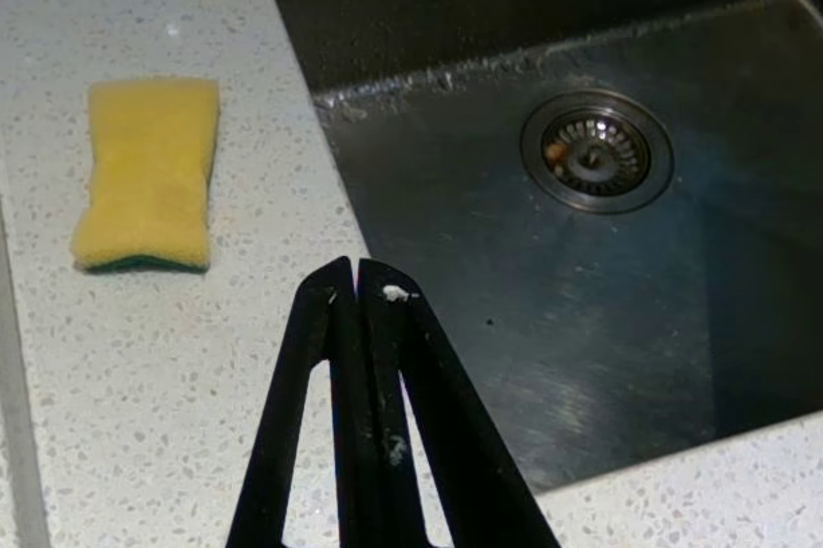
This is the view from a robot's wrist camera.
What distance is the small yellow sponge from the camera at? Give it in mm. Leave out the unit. 389
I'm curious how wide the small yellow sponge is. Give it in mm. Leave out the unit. 51
